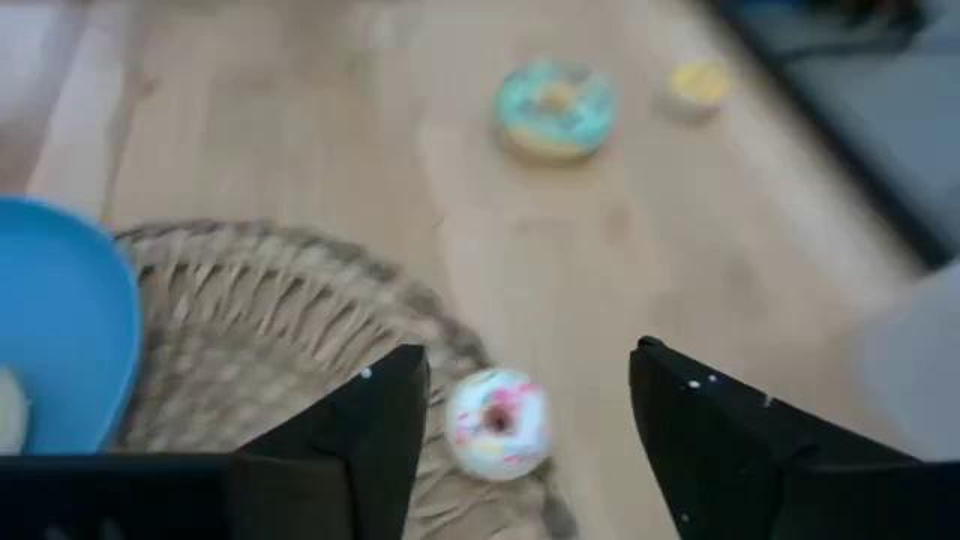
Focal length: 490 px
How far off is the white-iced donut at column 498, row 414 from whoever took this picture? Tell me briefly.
8.4 in or so.

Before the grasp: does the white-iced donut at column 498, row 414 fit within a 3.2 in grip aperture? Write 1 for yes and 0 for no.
1

